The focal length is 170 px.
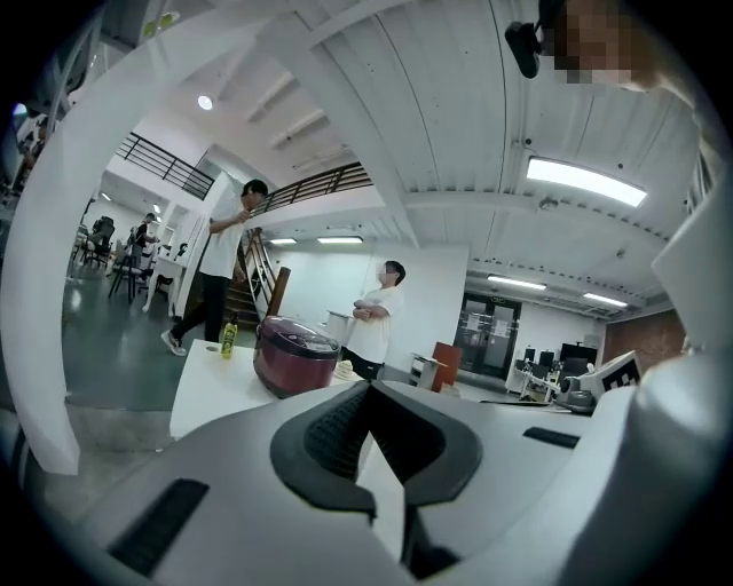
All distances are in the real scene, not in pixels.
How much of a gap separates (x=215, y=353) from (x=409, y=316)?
2.897 meters

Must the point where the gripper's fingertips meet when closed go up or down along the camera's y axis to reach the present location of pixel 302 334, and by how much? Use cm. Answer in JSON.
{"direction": "down", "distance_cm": 6.9}

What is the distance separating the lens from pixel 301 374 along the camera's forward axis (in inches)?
18.25

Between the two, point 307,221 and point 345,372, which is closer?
point 345,372

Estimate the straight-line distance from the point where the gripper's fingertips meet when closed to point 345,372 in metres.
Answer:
0.827

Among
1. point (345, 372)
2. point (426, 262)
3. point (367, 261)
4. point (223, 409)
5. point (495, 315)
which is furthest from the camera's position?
point (495, 315)

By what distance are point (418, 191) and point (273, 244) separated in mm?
5384

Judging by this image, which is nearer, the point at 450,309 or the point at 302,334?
the point at 302,334

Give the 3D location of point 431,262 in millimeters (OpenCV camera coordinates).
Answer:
(1242, -634, 3126)

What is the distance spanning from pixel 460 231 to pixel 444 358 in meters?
2.143

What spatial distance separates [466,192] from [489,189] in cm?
28.3

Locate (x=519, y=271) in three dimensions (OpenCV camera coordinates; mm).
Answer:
(3312, -524, 2992)

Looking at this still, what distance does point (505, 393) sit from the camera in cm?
372.8

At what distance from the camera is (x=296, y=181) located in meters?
6.471

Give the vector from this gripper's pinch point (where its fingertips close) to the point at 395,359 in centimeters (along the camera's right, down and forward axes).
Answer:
(54.0, 111.2, 290.6)

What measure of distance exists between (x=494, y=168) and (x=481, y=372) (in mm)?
5269

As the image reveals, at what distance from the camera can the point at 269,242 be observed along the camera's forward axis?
5081mm

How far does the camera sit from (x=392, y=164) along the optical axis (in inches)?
67.20

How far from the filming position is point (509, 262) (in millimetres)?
2958

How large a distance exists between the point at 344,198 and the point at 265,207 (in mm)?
3490

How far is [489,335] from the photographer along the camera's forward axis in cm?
457.0

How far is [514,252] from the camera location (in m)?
2.552

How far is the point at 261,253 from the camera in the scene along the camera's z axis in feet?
12.335

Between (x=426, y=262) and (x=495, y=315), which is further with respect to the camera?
(x=495, y=315)

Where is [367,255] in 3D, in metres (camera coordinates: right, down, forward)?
(0.034, -0.899, 3.790)

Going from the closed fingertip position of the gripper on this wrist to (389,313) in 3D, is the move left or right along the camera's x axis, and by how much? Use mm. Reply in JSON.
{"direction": "right", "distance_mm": 195}

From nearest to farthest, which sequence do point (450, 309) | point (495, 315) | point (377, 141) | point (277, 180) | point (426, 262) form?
point (377, 141)
point (450, 309)
point (426, 262)
point (495, 315)
point (277, 180)
